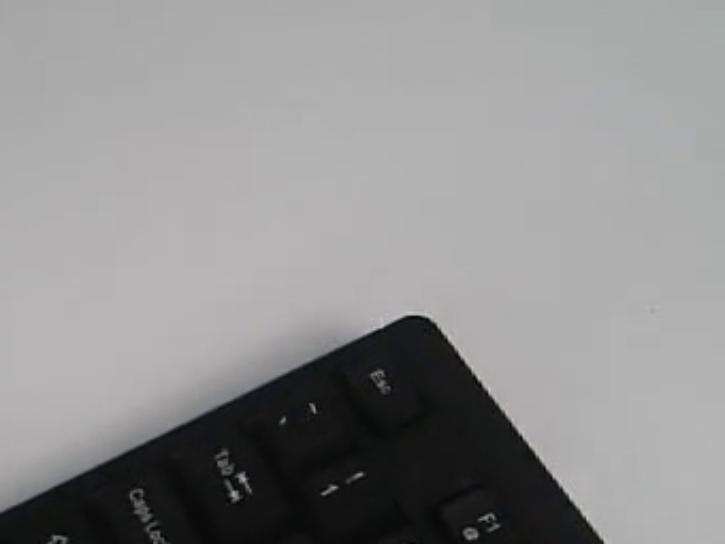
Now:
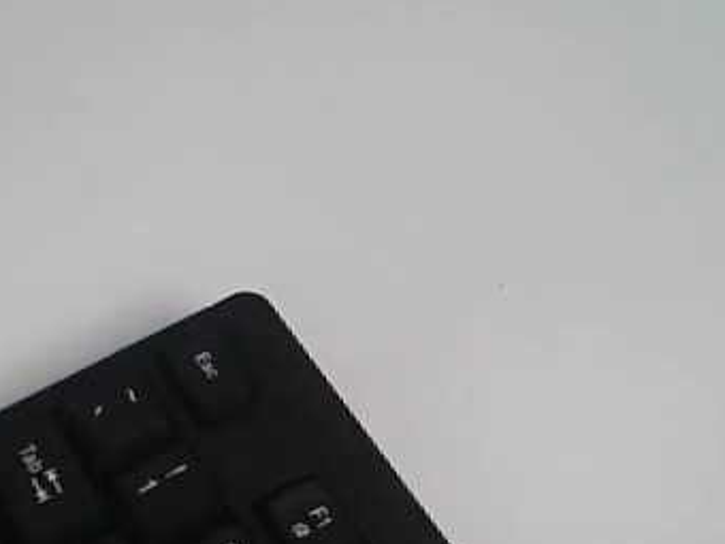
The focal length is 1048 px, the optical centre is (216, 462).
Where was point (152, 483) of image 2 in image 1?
[333, 487]
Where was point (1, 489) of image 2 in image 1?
[198, 489]
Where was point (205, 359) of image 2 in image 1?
[379, 376]
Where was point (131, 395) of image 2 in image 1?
[312, 408]
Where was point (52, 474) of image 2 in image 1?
[243, 477]
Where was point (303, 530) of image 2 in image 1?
[473, 534]
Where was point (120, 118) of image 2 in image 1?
[294, 152]
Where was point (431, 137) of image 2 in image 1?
[591, 168]
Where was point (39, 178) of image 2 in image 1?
[221, 208]
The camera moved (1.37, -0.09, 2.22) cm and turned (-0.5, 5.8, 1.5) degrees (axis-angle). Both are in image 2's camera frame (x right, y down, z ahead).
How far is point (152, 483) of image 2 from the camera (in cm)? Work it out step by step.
In image 1: (333, 487)
Lens distortion: small
Without the rotation = (333, 487) rotated by (0.5, -5.8, -1.5) degrees = (227, 476)
Disparity in x = 227 − 152 = 75 px
Pixels from centre = 227 − 216 = 11 px
Depth = (focal length × move right − pixels from centre × move ahead) ÷ disparity = (1048 × 1.37 − 11 × 2.22) ÷ 75 = (1435.76 − 24.42) ÷ 75 = 1411.34 ÷ 75 = 18.8 cm
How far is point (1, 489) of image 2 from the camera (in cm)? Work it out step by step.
In image 1: (198, 489)
Lens distortion: small
Without the rotation = (198, 489) rotated by (0.5, -5.8, -1.5) degrees = (92, 482)
Disparity in x = 92 − 1 = 91 px
Pixels from centre = 92 − 216 = -124 px
Depth = (focal length × move right − pixels from centre × move ahead) ÷ disparity = (1048 × 1.37 − (-124) × 2.22) ÷ 91 = (1435.76 − (-275.28)) ÷ 91 = 1711.04 ÷ 91 = 18.8 cm
